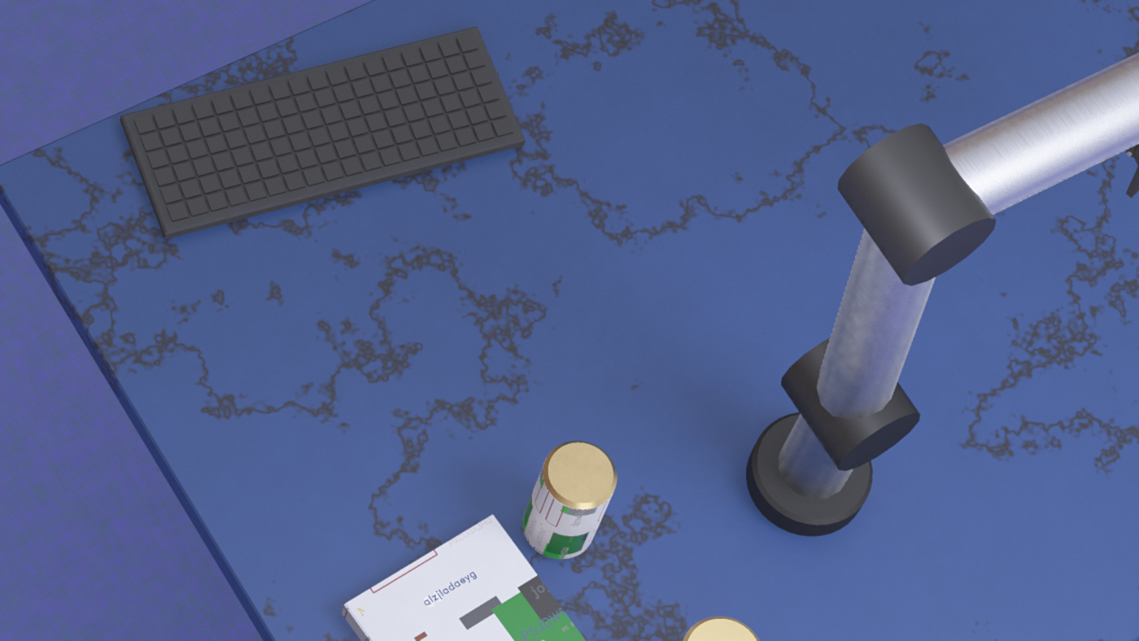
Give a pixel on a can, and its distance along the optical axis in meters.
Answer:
(569, 499), 3.291 meters

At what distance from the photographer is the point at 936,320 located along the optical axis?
3.574m

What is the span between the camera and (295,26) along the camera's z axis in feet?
14.479

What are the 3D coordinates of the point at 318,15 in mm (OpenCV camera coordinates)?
(-294, -357, 4425)

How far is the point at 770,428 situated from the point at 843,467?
0.529 ft

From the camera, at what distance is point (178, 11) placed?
14.420 ft

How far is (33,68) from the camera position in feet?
14.205

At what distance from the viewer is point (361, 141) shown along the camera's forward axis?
3.535 metres

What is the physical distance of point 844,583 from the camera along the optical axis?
3436 mm

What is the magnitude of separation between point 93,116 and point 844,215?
3.546 feet

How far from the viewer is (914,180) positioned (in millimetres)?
2892

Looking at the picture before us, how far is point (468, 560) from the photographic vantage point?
11.020 feet

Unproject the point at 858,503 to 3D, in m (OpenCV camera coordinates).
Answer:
(0.263, 0.166, 3.436)

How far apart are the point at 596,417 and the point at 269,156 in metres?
0.390

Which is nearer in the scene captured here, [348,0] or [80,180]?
[80,180]

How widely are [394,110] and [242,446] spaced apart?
14.71 inches

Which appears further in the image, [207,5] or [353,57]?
[207,5]

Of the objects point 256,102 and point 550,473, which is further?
point 256,102
